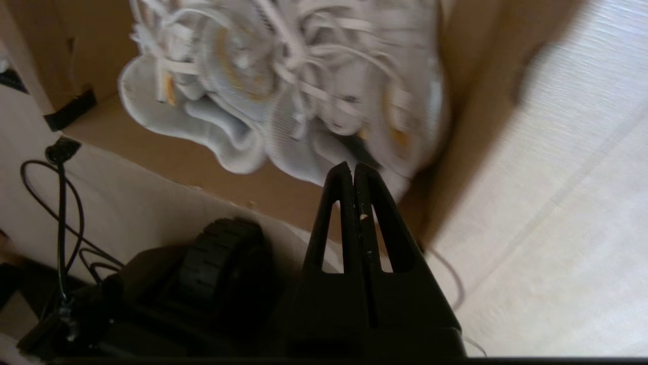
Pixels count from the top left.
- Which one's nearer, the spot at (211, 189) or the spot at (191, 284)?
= spot at (211, 189)
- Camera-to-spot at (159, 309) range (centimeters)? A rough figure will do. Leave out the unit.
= 37
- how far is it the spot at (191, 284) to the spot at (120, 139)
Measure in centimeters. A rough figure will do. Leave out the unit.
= 21
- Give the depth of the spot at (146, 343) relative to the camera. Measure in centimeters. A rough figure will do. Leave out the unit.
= 34
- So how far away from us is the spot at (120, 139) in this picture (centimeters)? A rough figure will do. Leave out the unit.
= 27
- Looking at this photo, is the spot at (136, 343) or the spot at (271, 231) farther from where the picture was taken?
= spot at (271, 231)
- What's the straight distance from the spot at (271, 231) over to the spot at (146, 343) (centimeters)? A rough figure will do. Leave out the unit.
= 21
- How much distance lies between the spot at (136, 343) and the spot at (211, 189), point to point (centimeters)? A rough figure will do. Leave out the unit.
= 21
